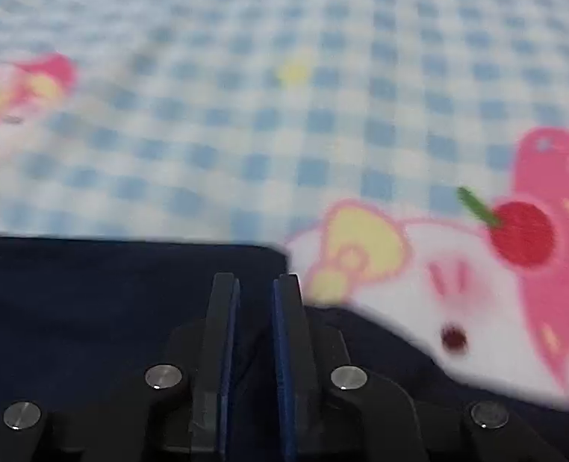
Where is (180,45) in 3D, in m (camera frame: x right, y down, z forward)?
(-0.064, -0.115, 0.263)

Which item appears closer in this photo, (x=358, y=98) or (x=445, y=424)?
(x=445, y=424)

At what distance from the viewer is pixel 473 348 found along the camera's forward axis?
15.7 cm

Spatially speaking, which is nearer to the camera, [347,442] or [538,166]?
[347,442]

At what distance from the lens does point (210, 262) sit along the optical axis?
0.595 feet

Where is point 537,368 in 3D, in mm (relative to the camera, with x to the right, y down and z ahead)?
(94, 54, 147)

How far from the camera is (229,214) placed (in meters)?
0.199

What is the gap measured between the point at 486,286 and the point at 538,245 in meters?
0.030

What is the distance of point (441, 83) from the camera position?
221mm

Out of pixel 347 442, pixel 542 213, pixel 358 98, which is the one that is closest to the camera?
pixel 347 442

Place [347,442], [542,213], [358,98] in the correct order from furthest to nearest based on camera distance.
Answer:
[358,98]
[542,213]
[347,442]

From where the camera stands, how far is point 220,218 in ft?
0.651

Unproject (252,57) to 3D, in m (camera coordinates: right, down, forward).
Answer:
(-0.018, -0.099, 0.249)

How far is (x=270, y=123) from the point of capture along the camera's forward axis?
22.0cm

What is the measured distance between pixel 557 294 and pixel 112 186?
20.4 centimetres

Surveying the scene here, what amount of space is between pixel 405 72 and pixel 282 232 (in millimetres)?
113

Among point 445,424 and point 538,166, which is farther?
point 538,166

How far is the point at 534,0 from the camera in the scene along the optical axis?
25.1cm

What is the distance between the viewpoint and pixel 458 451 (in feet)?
0.231

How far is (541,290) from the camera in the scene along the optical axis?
16.1 cm

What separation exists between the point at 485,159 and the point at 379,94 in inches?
2.49

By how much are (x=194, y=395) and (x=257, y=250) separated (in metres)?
0.108

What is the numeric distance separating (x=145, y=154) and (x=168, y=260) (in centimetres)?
6.6
